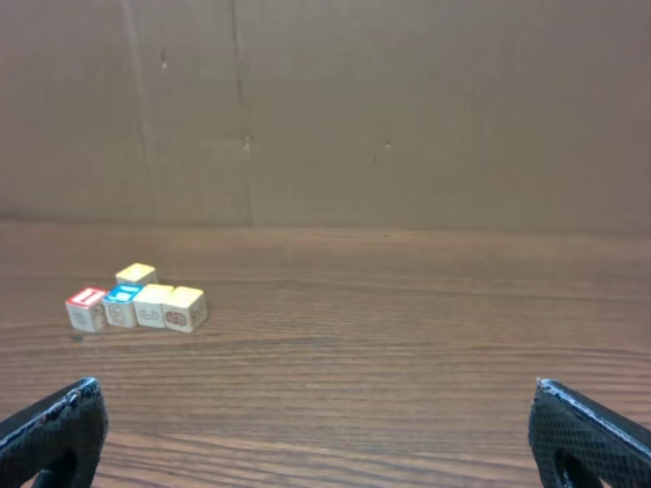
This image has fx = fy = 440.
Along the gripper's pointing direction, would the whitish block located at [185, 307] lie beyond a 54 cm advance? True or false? false
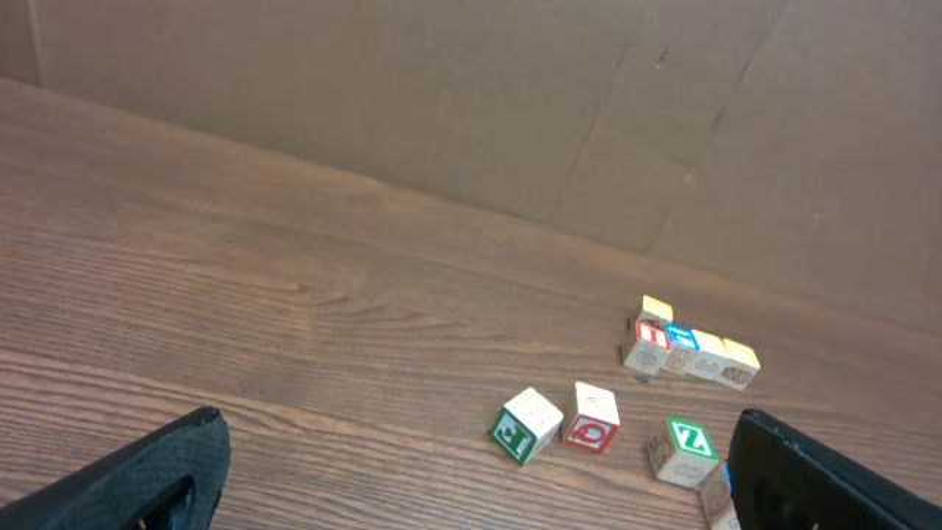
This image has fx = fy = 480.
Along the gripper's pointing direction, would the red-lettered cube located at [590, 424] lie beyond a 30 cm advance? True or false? false
